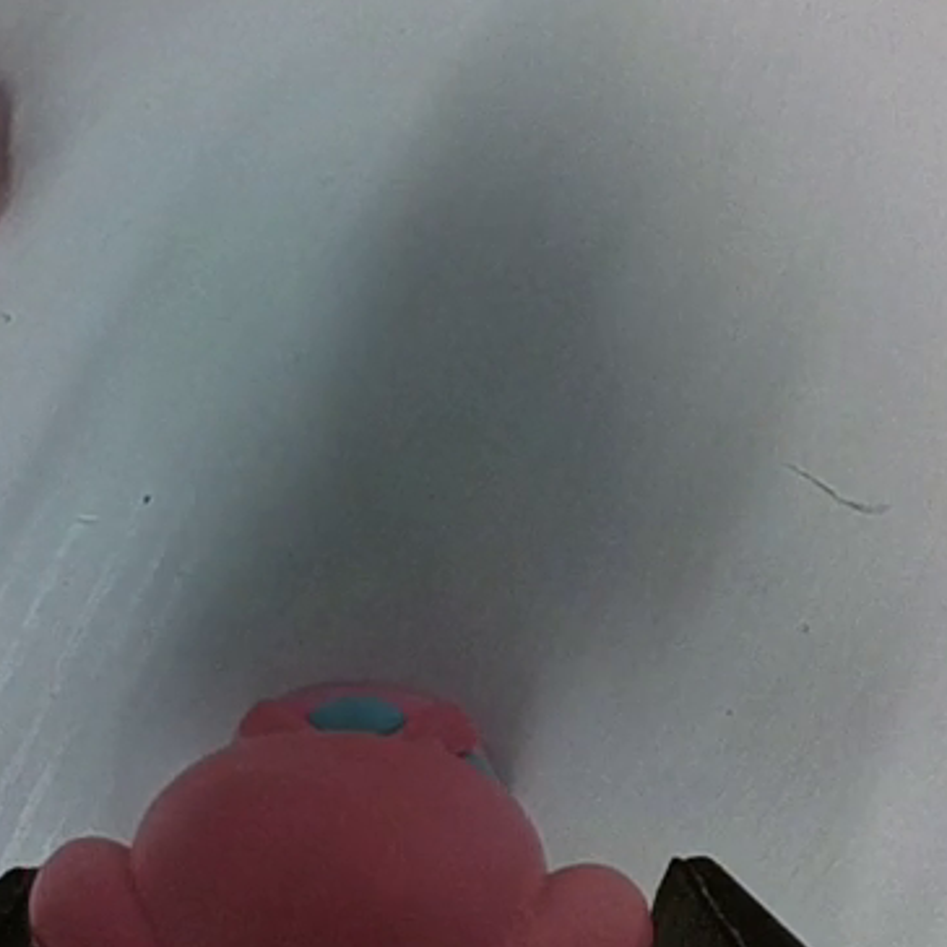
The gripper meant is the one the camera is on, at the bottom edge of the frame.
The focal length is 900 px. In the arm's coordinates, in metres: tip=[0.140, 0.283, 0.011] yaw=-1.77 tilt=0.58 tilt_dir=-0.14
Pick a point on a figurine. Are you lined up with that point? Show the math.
Figurine: at (334, 906)
Where the gripper would land: (357, 920)
Gap right in the image ≈ 0.000 m
Gap up in the image ≈ 0.013 m
Image right, in the arm's axes = (cos(yaw), sin(yaw)) = (cos(-1.77), sin(-1.77)) = (-0.198, -0.980)
Image up, in the arm's axes = (-sin(yaw), cos(yaw)) = (0.980, -0.198)
Move = gap right × image right + gap up × image up = 0.000 × (-0.198, -0.980) + 0.013 × (0.980, -0.198) = (0.013, -0.003) m
New position = tip + move = (0.140, 0.283) + (0.013, -0.003) = (0.153, 0.280) m
Distance to move = √(0.013² + (-0.003)²) = 0.013 m
Lined up (within 0.02 m)? 0.013 < 0.02, so yes
